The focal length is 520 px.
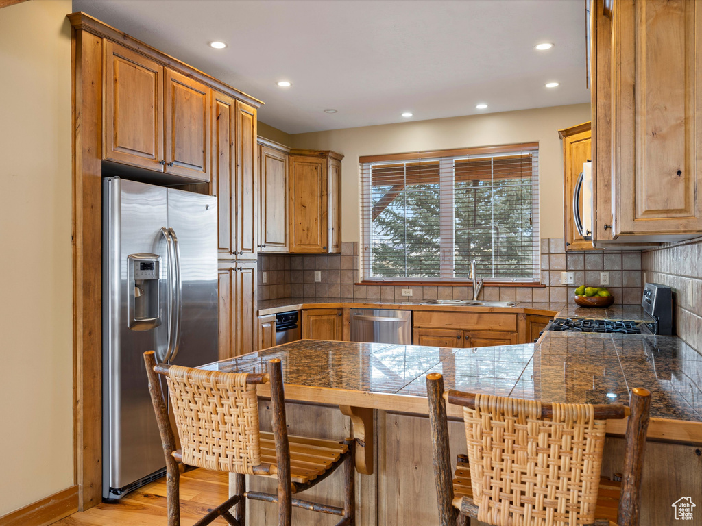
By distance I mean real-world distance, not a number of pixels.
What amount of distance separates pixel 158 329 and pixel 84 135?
1.09 m

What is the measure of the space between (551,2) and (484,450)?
2577 mm

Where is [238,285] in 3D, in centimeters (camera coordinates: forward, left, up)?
(381, 82, -17)

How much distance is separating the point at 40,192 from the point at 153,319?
849 millimetres

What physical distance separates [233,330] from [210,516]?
7.07 ft

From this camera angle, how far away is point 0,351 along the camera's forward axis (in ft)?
7.63

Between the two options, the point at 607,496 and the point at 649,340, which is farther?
the point at 649,340

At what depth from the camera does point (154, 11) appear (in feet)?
9.33

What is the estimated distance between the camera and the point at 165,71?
10.2 feet

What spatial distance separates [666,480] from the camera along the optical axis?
53.1 inches

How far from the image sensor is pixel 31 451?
244 centimetres

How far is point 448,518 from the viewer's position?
1.20 m

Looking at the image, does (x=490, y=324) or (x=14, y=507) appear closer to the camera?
(x=14, y=507)

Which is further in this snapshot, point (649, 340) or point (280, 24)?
point (280, 24)

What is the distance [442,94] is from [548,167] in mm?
1178

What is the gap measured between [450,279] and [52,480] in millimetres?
3542

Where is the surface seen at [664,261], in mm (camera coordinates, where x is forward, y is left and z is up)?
(3014, -1826, 10)

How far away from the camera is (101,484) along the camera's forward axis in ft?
8.86

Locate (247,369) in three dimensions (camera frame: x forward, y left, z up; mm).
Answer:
(1748, 351, -360)

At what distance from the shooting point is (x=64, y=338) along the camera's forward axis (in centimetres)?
260

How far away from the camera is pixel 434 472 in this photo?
1.20 meters

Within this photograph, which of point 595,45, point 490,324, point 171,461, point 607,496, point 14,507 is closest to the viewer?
point 607,496

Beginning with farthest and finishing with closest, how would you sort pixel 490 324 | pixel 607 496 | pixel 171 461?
pixel 490 324 > pixel 171 461 > pixel 607 496
